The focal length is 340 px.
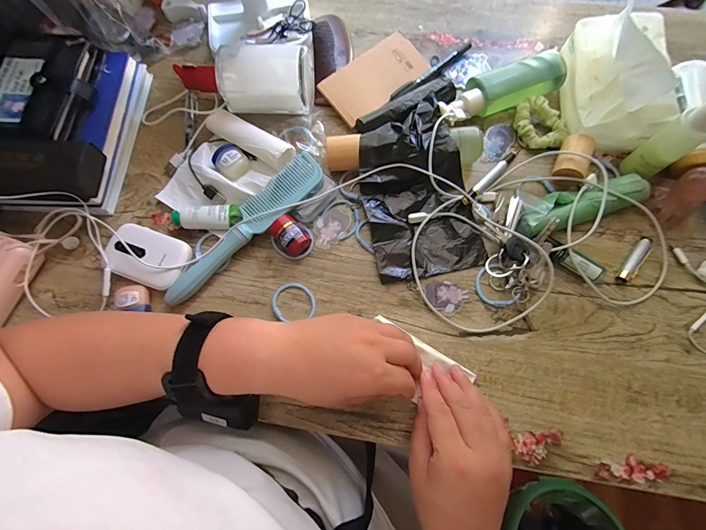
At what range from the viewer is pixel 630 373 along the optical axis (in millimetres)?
344

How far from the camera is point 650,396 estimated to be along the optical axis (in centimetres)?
33.8

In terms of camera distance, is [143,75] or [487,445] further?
[143,75]

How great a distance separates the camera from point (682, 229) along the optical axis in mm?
385

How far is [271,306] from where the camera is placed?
0.37 metres

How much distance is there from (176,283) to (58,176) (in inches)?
6.20

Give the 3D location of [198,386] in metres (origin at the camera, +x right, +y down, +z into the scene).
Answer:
(-0.122, 0.096, 0.271)

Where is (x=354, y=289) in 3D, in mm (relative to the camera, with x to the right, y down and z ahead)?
(2, 28, 379)

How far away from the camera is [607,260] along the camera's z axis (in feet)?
1.24

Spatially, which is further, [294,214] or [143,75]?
[143,75]

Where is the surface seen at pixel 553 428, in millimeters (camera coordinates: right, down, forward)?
(194, 158, 332)

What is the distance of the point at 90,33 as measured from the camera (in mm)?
434

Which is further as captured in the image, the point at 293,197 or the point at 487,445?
the point at 293,197

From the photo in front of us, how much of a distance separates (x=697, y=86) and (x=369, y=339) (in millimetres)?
461

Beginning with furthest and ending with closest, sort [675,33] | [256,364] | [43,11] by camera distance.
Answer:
[675,33]
[43,11]
[256,364]

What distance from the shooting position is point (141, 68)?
0.46 m

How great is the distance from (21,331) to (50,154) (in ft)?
0.64

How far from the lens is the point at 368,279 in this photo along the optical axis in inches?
15.02

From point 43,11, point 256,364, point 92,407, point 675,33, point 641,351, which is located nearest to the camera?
point 256,364

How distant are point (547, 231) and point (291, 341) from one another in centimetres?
29.0

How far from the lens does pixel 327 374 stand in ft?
0.89

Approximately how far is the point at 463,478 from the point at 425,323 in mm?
146

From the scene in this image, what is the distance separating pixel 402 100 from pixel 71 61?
1.292 feet
